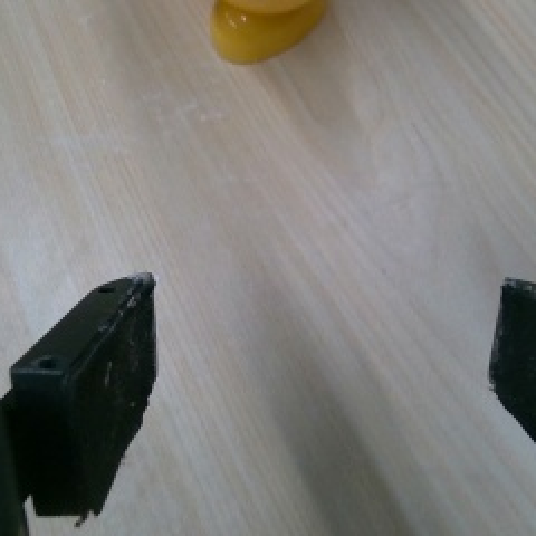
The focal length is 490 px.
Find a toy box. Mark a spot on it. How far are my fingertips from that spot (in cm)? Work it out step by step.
Where the fingertips would meet: at (314, 296), depth ~ 11.2 cm
Toy box: at (264, 27), depth ~ 17.6 cm
Forward = object depth - fingertip depth = 17.6 - 11.2 = 6.4 cm
Right of the fingertips ~ -1.3 cm
Down from the fingertips ~ -9.4 cm
Total distance = sqrt(forward**2 + right**2 + down**2) = sqrt(6.4**2 + (-1.3)**2 + (-9.4)**2) = 11.4 cm
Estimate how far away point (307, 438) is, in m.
0.152
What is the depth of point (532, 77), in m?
0.186
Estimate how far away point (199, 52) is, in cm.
19.6
